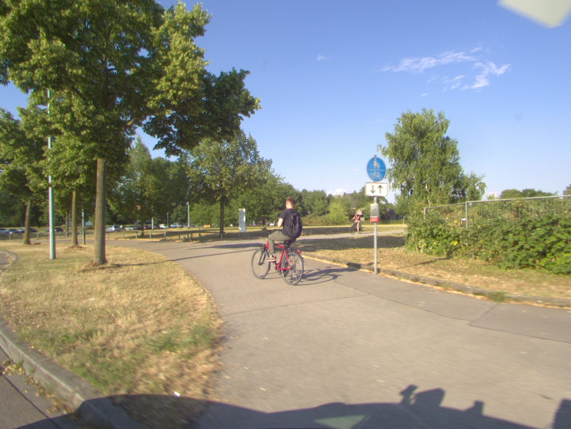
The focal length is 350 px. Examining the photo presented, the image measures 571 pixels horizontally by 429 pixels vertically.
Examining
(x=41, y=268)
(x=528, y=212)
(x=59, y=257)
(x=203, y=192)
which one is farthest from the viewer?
(x=203, y=192)

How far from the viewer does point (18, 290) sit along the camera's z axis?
301 inches

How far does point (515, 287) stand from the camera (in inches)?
266

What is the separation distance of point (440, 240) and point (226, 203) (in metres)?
16.8

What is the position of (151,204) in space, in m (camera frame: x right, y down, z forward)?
(-11.91, -0.87, 31.58)

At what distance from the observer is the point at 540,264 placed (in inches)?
352

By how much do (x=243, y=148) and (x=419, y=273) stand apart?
1918 cm

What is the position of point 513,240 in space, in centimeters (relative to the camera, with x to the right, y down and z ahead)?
(637, 69, 960)

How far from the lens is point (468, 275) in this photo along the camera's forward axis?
848 cm

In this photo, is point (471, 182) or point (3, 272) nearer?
point (3, 272)

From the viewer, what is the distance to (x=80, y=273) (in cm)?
995

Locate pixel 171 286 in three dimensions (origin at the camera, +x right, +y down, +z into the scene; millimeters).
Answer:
(-2613, 1578, 8094)

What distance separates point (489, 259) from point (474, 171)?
84.2 feet

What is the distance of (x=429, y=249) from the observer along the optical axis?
44.3 feet

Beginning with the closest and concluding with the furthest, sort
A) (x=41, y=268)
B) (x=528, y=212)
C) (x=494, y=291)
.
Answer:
(x=494, y=291) < (x=528, y=212) < (x=41, y=268)

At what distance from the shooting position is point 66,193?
20532 mm

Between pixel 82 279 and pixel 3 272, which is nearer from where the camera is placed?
pixel 82 279

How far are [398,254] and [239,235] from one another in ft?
50.8

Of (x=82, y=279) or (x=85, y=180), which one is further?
(x=85, y=180)

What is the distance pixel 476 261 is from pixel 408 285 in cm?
522

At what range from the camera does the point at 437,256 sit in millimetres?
12651

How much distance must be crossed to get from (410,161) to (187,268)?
28.3 metres

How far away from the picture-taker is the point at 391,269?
9.50 meters
